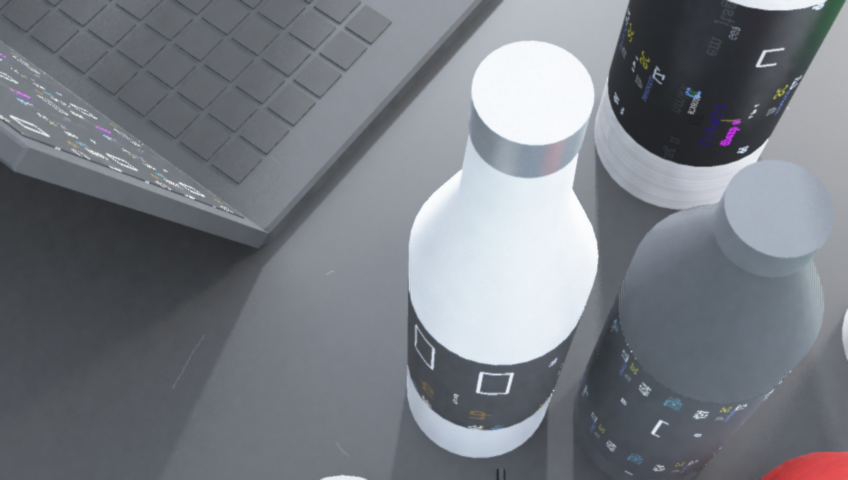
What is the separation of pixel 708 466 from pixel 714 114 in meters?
0.145

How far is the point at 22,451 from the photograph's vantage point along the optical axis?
1.583 feet

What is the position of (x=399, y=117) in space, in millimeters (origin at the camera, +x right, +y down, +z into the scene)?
(-12, -58, 554)

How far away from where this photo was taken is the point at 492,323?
35.5cm

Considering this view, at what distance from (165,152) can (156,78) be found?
40mm

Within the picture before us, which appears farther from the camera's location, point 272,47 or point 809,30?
point 272,47

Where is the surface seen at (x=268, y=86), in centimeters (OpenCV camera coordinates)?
(-7.2, -7.1, 54.5)

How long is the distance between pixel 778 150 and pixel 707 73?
0.417 feet

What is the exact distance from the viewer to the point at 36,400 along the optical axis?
1.613 feet

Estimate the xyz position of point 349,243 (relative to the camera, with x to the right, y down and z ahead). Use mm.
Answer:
(-33, 2, 525)

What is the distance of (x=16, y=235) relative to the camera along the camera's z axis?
0.524 meters

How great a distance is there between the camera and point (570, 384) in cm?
49.9

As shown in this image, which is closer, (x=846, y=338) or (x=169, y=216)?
(x=169, y=216)

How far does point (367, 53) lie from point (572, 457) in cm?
21.0

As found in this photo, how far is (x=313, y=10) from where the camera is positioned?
1.853 feet

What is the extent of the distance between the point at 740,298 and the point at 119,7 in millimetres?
352

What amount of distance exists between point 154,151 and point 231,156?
35 millimetres

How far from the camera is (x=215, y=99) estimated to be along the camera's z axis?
54.3 centimetres

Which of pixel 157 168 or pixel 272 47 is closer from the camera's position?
pixel 157 168

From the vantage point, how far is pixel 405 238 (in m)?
0.527

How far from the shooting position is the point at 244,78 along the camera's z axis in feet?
1.793

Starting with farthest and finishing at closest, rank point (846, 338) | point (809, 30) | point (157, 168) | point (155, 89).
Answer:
point (155, 89), point (846, 338), point (157, 168), point (809, 30)

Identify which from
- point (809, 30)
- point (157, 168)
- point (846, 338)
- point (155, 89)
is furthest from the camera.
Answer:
point (155, 89)
